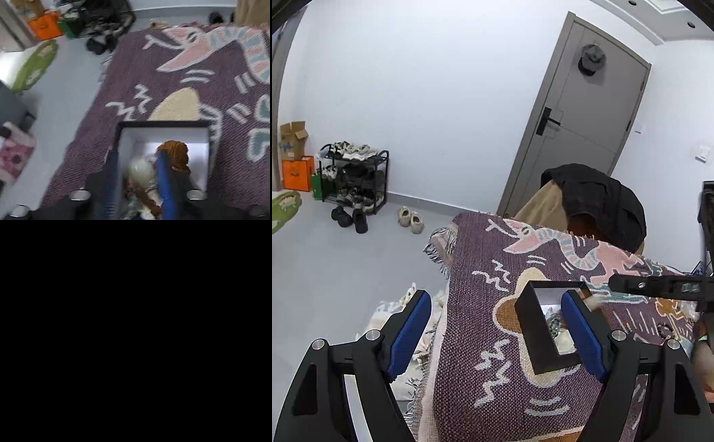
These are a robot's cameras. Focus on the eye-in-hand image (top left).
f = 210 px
distance camera to the patterned purple blanket at 266,158 - 20.6 cm
the spot at 59,104 camera depth - 154.2 cm
the spot at 36,157 distance from lens - 132.4 cm
the patterned purple blanket at 266,158–the spot at 36,157 distance - 144.2 cm
